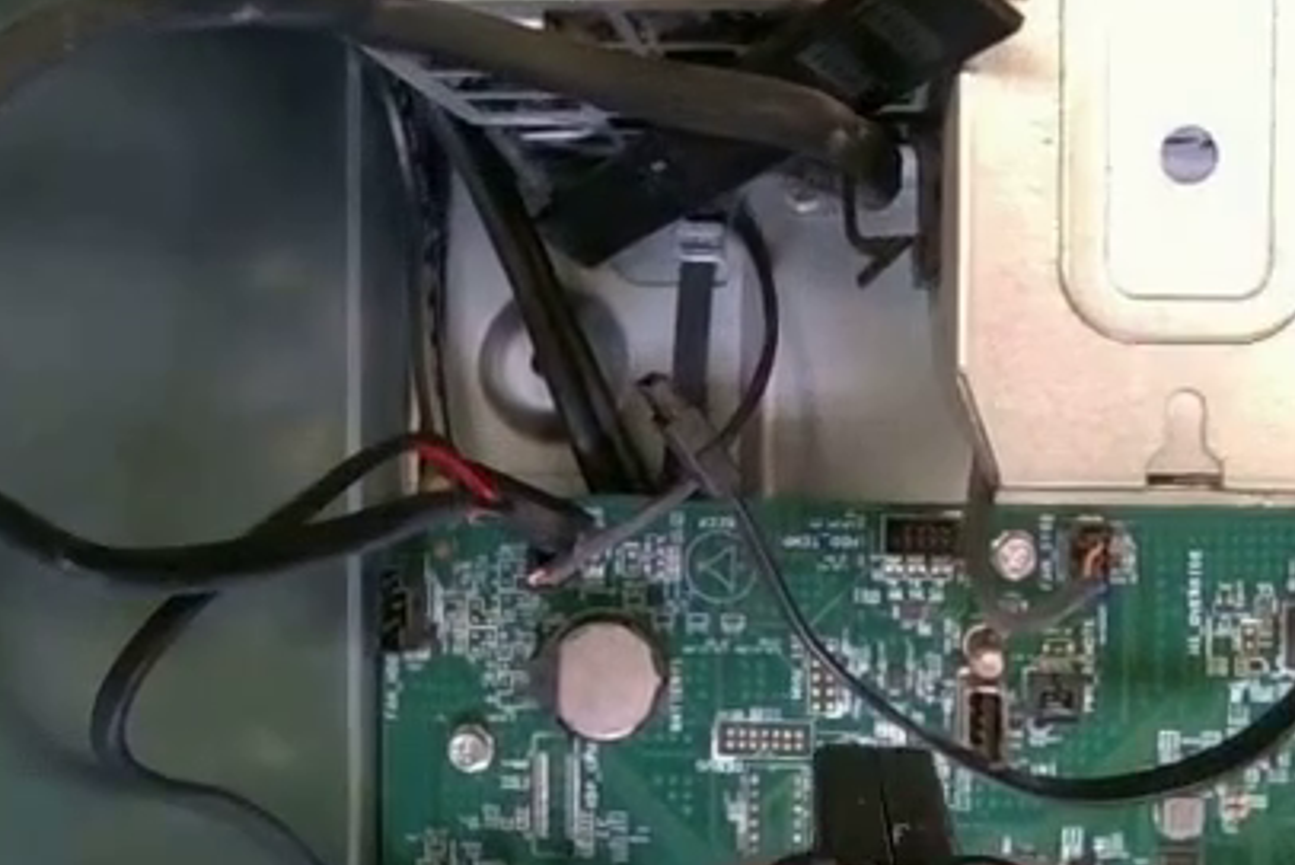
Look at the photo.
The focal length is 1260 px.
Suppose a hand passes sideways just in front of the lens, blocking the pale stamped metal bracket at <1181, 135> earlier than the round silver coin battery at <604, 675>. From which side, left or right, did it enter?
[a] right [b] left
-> a
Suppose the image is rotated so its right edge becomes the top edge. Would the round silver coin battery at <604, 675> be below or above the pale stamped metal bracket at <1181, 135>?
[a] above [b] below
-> b
